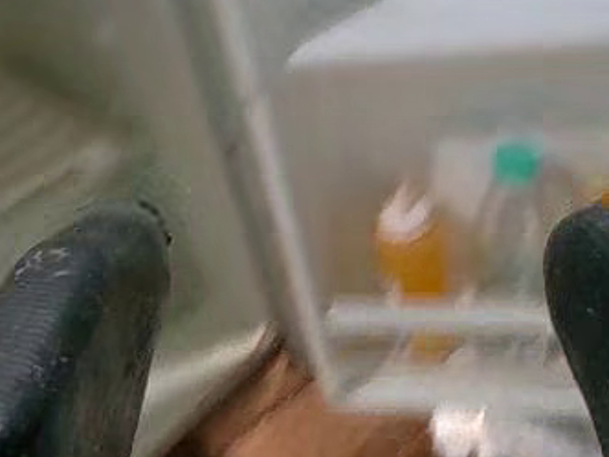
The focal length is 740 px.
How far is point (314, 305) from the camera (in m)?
0.55
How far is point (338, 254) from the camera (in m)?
0.55
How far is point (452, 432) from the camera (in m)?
0.62
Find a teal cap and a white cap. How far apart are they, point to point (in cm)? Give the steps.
Teal cap: at (518, 158), depth ≈ 50.0 cm
White cap: at (408, 213), depth ≈ 54.7 cm
Gap across the image ≈ 7.8 cm
Depth gap = 54.7 - 50.0 = 4.7 cm
Straight-line distance = √(gap across the image² + depth gap²) = √(7.8² + 4.7²) = 9.1 cm
